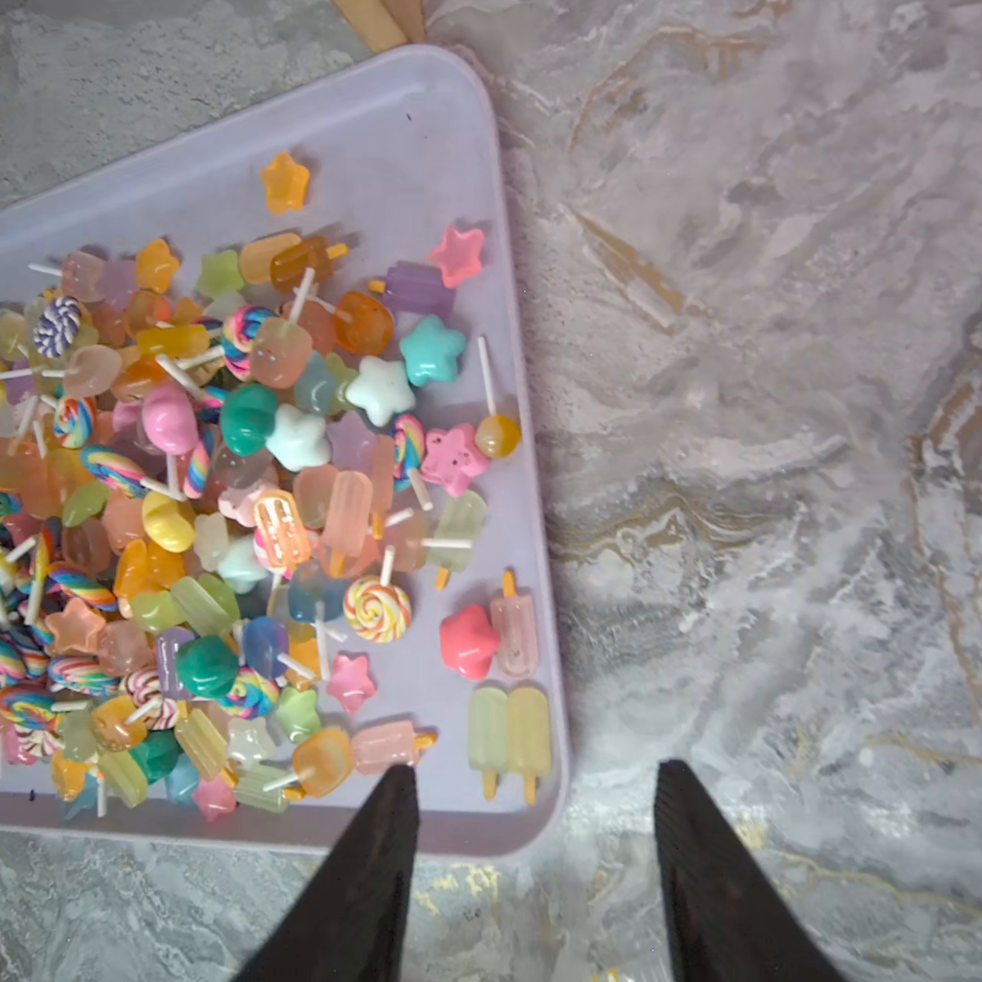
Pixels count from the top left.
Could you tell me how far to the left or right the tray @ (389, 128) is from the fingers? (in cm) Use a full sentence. The TCP must translate sideways to align with the tray, by 5.5 cm to the left.
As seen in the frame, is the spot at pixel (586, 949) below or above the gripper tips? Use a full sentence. In the frame, the spot at pixel (586, 949) is below the gripper tips.
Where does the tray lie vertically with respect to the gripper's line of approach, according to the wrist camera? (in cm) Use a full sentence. In the end effector frame, the vertical misalignment between the approach axis and the tray is 10.7 cm up.
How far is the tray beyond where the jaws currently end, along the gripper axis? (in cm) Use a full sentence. Measured along the approach axis, the fingertips are short of the tray by 18.3 cm.
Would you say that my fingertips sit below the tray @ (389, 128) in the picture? Yes.
